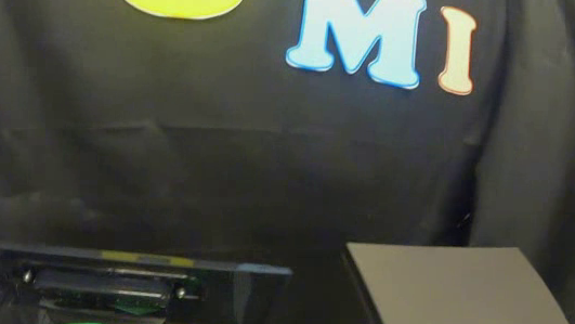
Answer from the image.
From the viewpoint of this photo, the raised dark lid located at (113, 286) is 28.1 centimetres away.
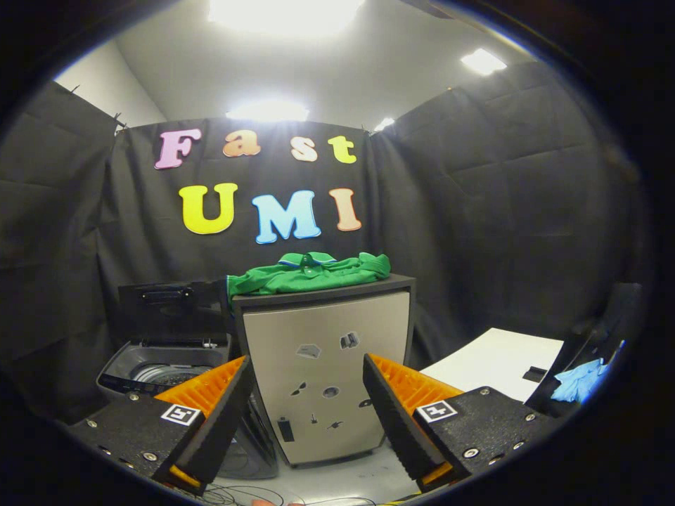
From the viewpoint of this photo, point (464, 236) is 100.4 centimetres away.
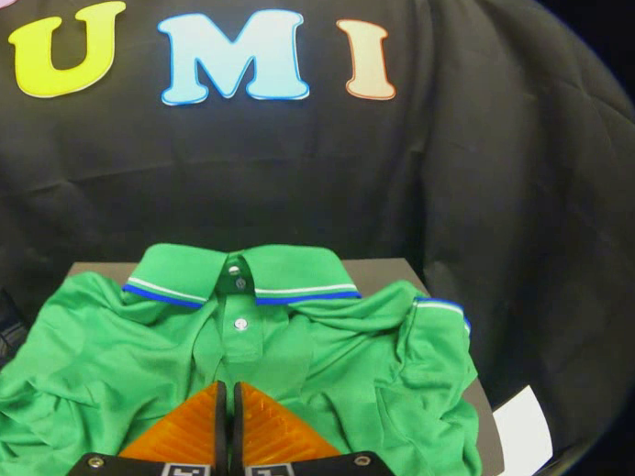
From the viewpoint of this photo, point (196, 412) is 9.2 centimetres away.
